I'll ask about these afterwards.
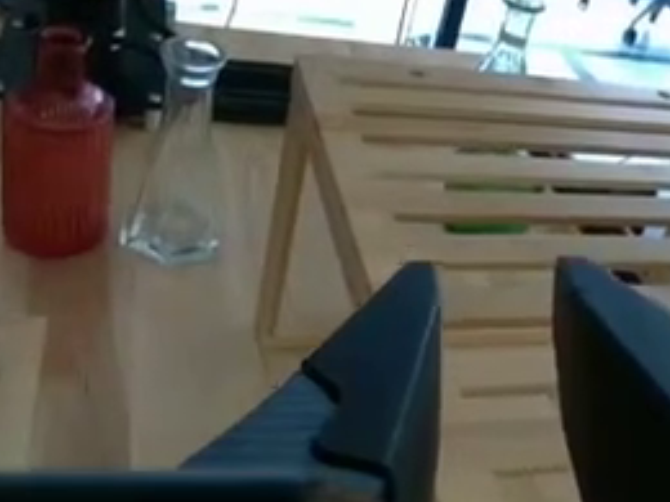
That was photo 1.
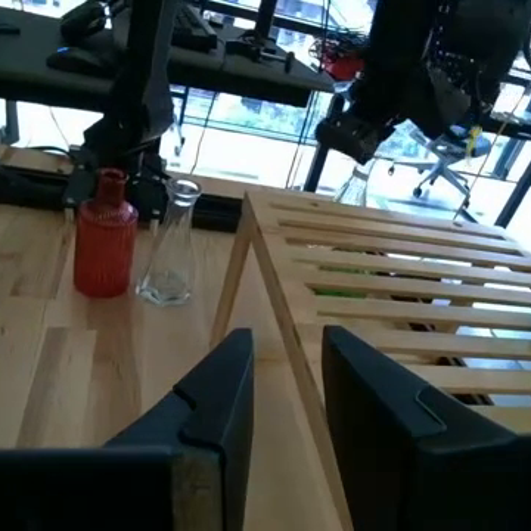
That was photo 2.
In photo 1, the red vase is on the left.
